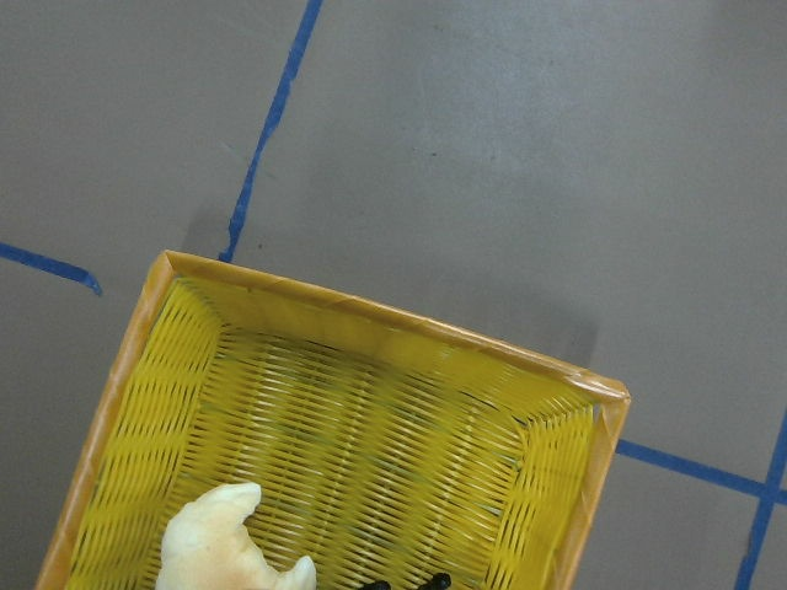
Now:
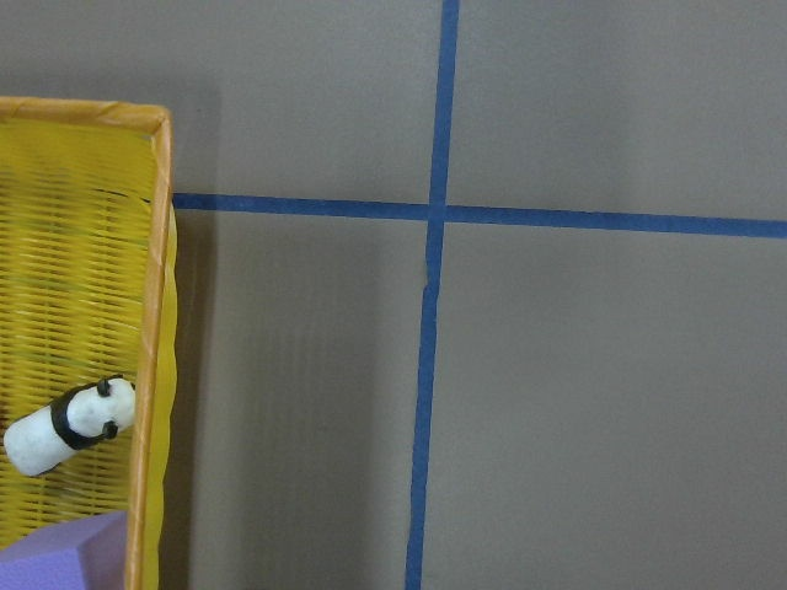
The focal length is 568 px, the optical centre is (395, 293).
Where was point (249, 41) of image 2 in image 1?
[634, 292]
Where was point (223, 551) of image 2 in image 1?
out of view
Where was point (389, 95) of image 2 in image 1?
[749, 375]
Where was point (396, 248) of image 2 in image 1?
[726, 516]
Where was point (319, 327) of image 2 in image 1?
[641, 572]
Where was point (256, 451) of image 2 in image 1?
out of view
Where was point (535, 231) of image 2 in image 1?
out of view
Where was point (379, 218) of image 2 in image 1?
[717, 484]
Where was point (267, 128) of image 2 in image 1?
[634, 375]
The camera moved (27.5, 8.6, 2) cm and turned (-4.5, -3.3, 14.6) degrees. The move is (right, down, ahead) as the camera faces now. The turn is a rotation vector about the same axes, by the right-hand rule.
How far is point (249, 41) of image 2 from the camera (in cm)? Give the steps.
Match in image 1: (634, 292)
Lens distortion: small
Corrected for the turn = (634, 292) rotated by (4.5, 3.3, -14.6) degrees = (661, 181)
Parallax in x = 661 - 249 = 412 px
Pixels from centre = 661 - 395 = 266 px
Depth = (focal length · move right - pixels from centre · move ahead) / parallax = (568 · 27.5 - 266 · 2) / 412 = (15620 - 532) / 412 = 15088 / 412 = 36.6 cm
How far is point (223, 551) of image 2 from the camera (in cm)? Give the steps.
Match in image 1: out of view, so can't triangulate
Estimated depth ≈ 36.8 cm
